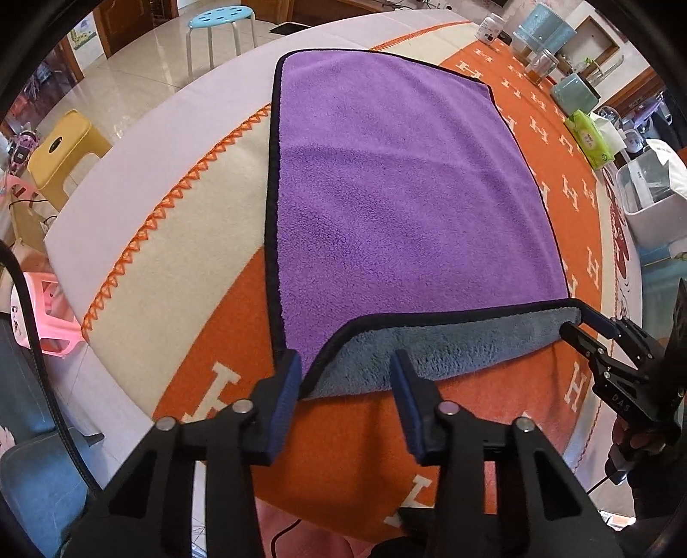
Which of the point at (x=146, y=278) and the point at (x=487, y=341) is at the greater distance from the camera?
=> point at (x=487, y=341)
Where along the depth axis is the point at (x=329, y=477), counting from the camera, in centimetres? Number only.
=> 13.2
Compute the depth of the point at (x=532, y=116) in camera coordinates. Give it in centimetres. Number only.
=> 28.6
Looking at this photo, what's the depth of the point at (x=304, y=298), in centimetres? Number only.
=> 14.6
